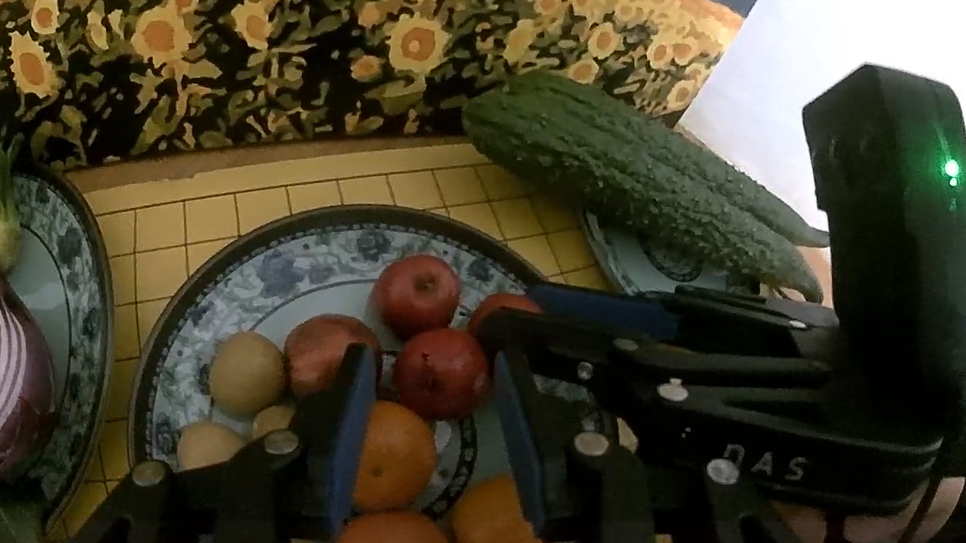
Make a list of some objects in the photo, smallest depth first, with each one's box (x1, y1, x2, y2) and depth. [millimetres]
brown potato: [177, 421, 248, 470]; 111 mm
brown potato: [251, 404, 295, 440]; 124 mm
brown potato: [209, 331, 286, 417]; 125 mm
red apple: [284, 314, 382, 397]; 128 mm
red apple: [393, 328, 491, 419]; 130 mm
red apple: [370, 255, 460, 338]; 149 mm
green cucumber: [463, 87, 822, 301]; 176 mm
green cucumber: [507, 72, 829, 247]; 204 mm

